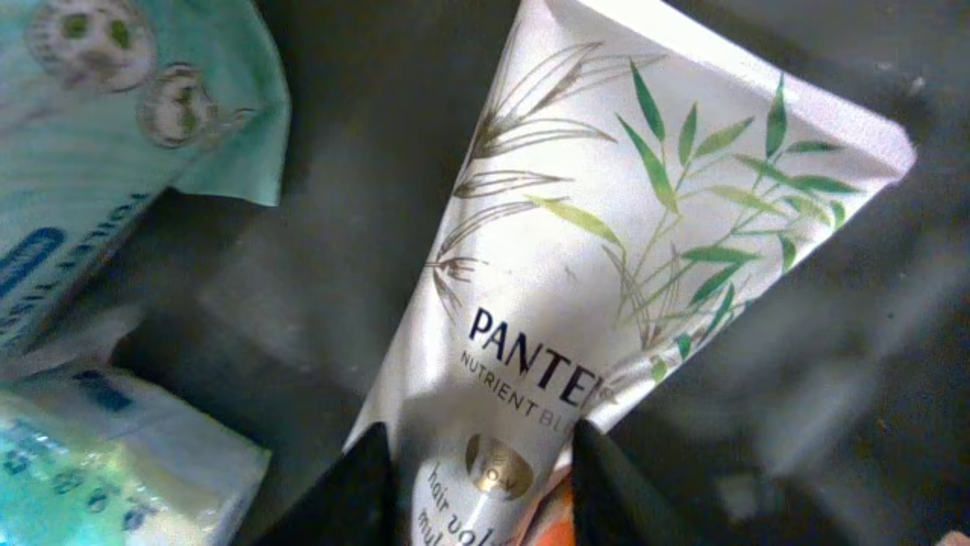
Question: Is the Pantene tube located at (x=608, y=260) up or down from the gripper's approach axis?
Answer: up

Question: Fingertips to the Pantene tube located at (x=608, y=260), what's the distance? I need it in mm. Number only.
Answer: 44

